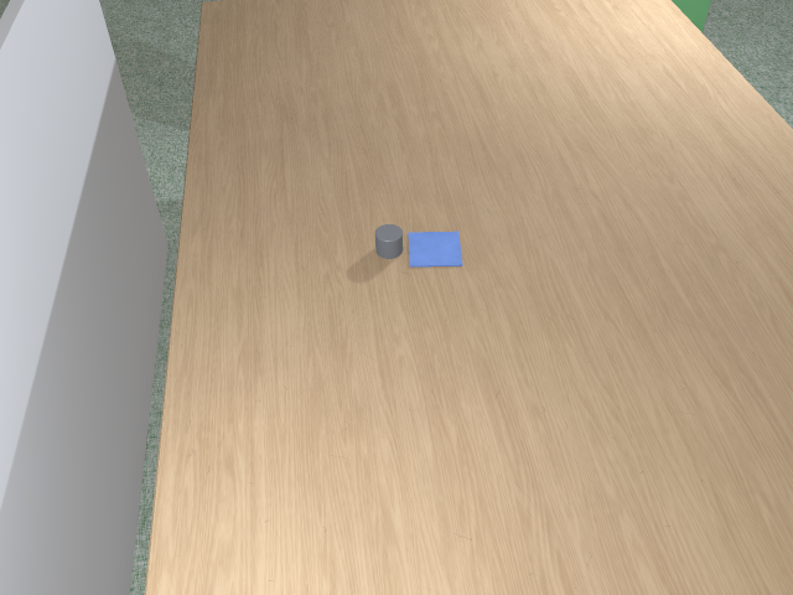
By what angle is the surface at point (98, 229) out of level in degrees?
90°.
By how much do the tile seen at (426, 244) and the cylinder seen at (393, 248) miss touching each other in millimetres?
8 millimetres.
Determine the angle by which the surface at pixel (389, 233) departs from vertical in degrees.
89°.
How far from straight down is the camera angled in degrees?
46°.
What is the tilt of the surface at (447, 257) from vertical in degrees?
90°.
